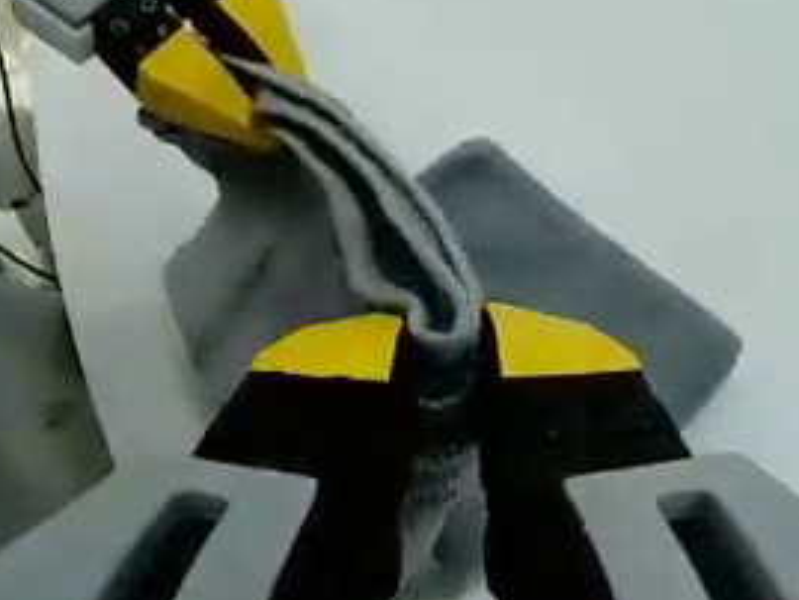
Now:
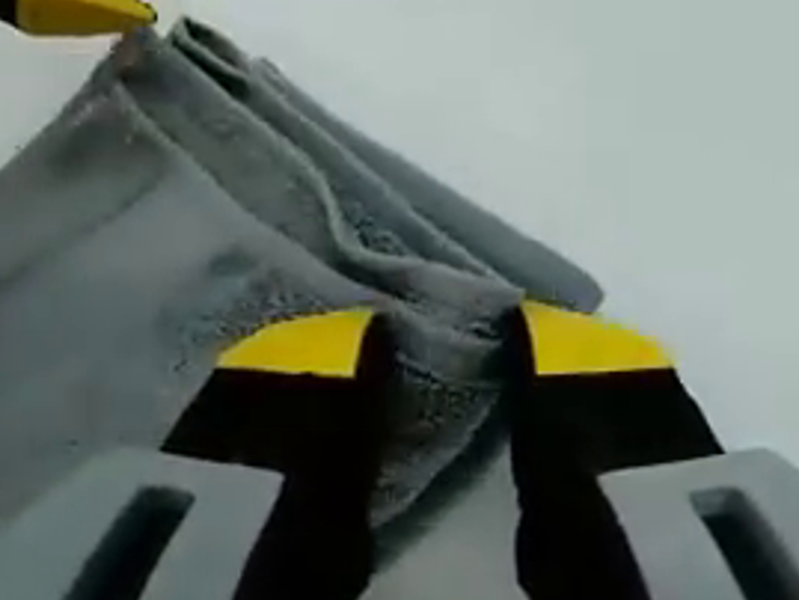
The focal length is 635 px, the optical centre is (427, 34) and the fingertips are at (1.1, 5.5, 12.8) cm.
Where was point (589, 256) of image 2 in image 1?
[729, 321]
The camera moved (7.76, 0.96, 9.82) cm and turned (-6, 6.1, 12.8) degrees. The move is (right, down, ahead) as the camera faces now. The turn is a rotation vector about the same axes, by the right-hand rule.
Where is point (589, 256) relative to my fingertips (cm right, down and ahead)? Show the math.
Match in image 1: (729, 321)
Lens distortion: too large to triangulate
Depth ≈ 16.4 cm
Right of the camera ≈ 4.5 cm
Down from the camera ≈ 6.2 cm
From the fingertips = (right, down, depth) - fingertips = (4.5, 6.2, 16.4) - (1.1, 5.5, 12.8) = (3.4, 0.7, 3.6) cm
Between the fingers? no
